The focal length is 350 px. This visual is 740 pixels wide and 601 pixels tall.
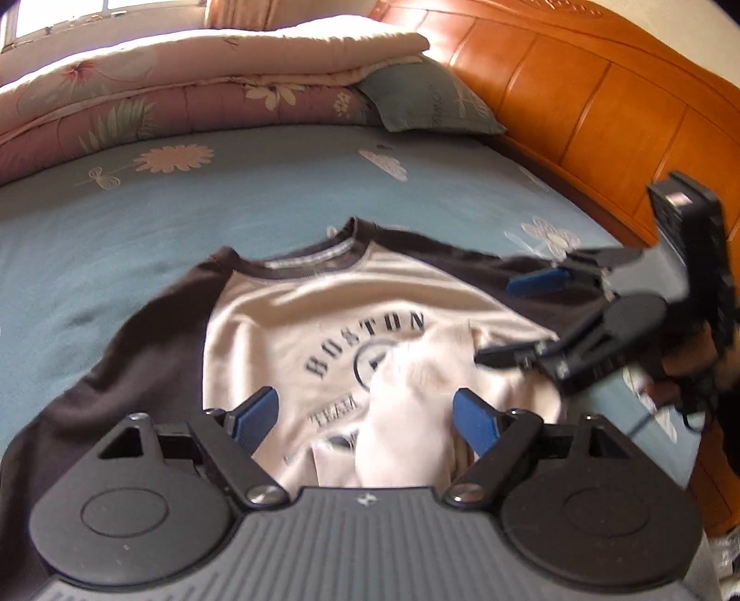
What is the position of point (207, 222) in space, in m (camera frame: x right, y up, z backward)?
(-0.198, 0.110, -0.384)

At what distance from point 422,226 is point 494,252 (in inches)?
4.56

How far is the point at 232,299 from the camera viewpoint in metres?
0.296

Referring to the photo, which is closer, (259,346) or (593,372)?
(593,372)

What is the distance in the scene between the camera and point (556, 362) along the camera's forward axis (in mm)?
162

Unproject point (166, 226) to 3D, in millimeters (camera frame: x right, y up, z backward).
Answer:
(-247, 105, -363)

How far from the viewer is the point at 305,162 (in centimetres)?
56.5

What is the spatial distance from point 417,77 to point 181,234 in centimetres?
74.9

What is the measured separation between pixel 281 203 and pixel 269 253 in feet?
0.386

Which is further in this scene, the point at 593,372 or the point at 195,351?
the point at 195,351

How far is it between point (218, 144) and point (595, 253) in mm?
643

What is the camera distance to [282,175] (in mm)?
511

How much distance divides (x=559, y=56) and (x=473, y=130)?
0.401 metres

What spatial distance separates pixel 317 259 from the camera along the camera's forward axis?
37.1cm

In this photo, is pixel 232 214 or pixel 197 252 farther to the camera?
pixel 232 214

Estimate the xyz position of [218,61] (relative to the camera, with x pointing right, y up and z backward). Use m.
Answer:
(-0.315, 0.532, -0.535)

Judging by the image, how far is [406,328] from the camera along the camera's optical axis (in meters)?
0.328

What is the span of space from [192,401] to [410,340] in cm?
20.0

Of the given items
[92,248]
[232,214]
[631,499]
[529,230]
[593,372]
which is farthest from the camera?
[529,230]

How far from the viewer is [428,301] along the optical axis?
0.359 m

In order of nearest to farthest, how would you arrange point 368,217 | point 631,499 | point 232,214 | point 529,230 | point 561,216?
point 631,499, point 232,214, point 368,217, point 529,230, point 561,216

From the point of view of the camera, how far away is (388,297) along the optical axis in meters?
0.350

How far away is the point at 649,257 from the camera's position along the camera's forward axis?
0.178 m
